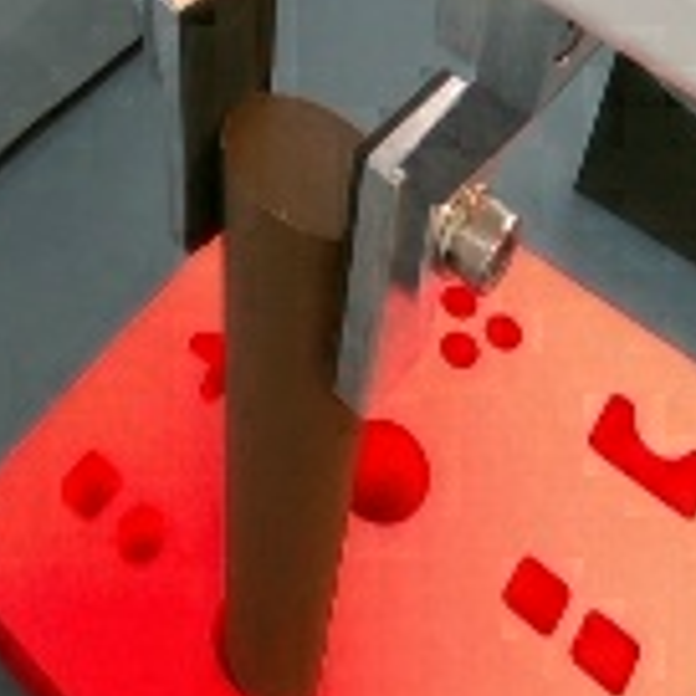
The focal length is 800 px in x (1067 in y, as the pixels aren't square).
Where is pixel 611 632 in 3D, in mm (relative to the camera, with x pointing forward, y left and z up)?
(273, -86, -71)

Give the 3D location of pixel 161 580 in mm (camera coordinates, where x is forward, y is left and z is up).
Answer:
(259, 62, -58)

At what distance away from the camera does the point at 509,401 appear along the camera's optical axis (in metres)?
0.313

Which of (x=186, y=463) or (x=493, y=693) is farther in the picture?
(x=186, y=463)

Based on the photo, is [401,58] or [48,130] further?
[401,58]

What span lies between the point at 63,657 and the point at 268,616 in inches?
3.17

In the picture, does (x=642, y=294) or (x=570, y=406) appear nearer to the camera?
(x=570, y=406)

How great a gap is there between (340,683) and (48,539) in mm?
105

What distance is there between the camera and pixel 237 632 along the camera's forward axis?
22.1cm

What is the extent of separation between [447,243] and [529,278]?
23.7 centimetres

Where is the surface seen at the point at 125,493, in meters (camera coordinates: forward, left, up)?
(0.274, 0.078, -0.039)

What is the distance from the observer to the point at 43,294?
38.4 cm

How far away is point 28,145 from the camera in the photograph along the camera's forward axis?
44.0 cm

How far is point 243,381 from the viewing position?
16.2 cm

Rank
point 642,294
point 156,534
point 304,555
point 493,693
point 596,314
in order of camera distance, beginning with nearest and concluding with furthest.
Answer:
point 304,555 → point 493,693 → point 156,534 → point 596,314 → point 642,294

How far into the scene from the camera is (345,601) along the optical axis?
0.865 feet

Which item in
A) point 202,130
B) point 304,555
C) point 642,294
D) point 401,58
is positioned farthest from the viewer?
point 401,58

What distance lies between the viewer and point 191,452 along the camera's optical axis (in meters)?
0.286

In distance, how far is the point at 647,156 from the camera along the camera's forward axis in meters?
0.428

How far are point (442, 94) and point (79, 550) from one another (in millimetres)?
190

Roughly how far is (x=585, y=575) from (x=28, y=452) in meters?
0.198

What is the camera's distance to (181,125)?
0.139 meters

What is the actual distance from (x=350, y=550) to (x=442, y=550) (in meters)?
0.031
